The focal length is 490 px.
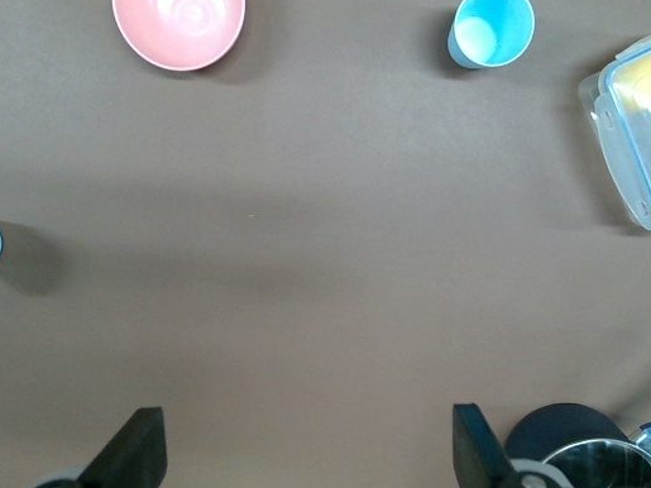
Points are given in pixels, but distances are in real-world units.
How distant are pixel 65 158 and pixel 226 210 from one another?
196 millimetres

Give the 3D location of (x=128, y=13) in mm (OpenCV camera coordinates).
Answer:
(-202, -236, 500)

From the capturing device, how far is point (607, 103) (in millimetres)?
476

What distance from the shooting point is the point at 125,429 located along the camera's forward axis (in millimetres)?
135

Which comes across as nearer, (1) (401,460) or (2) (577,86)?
(2) (577,86)

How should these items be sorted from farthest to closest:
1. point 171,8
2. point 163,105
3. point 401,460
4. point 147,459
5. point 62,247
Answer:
point 401,460
point 62,247
point 163,105
point 171,8
point 147,459

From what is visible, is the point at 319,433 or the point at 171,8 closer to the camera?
the point at 171,8

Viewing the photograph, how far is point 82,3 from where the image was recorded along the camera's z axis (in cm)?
53.7

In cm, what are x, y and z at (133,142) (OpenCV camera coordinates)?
(-22.0, -11.7, 56.6)

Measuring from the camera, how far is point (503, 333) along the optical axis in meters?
0.593

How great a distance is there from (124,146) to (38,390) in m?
0.335

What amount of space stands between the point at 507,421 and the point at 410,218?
293mm

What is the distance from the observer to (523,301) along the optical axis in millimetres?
583

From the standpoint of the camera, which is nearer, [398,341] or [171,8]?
[171,8]

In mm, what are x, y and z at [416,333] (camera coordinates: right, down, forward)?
(112, 109, 598)

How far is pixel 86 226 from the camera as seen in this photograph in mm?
589

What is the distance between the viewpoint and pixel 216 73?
1.791ft

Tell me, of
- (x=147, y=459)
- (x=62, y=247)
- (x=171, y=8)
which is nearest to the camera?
(x=147, y=459)

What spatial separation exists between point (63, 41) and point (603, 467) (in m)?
0.778

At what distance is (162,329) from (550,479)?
1.870 ft

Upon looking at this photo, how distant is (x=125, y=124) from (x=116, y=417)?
37.1 centimetres

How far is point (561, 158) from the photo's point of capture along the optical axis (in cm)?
54.6

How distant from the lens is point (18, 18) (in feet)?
1.782
